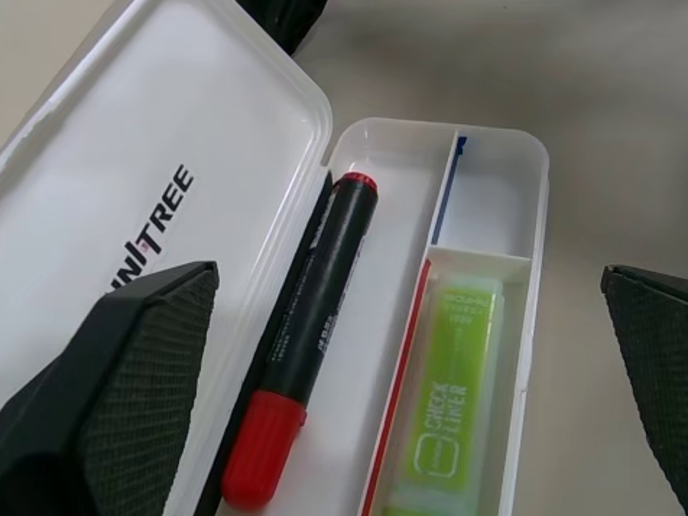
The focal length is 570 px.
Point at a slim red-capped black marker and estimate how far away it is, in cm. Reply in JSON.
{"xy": [275, 416], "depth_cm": 15.3}
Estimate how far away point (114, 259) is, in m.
0.142
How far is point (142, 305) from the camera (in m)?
0.073
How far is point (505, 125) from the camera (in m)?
0.243
